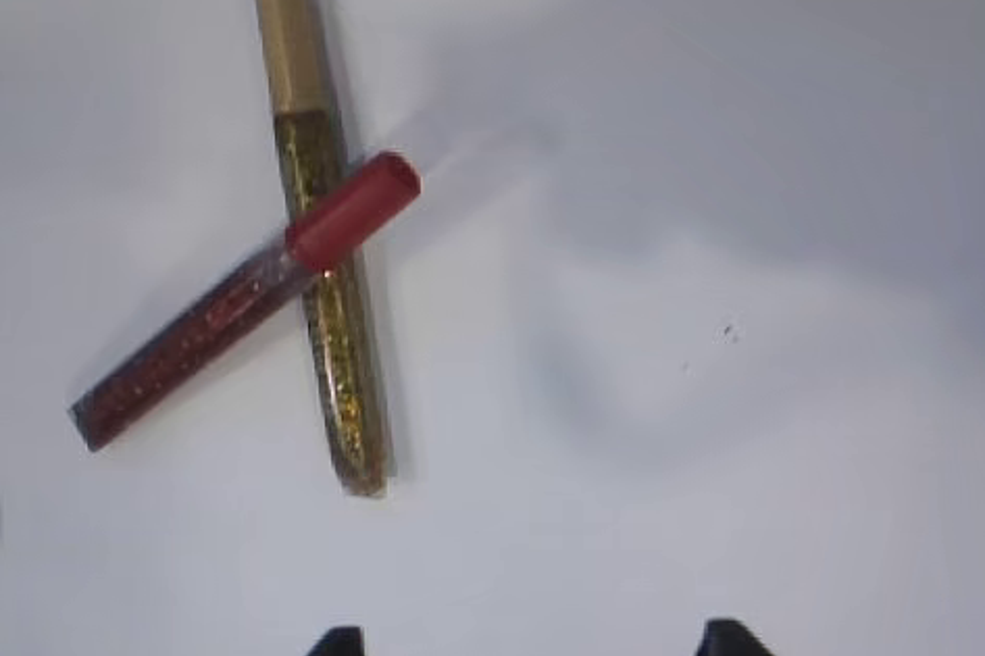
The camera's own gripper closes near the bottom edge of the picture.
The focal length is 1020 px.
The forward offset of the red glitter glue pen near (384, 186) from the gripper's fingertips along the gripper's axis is 127 millimeters.
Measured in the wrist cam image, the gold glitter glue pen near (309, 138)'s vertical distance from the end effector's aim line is 37 millimeters up.
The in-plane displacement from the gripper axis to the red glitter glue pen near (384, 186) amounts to 28 millimeters left and 31 millimeters up.
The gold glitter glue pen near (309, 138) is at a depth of 246 millimeters.
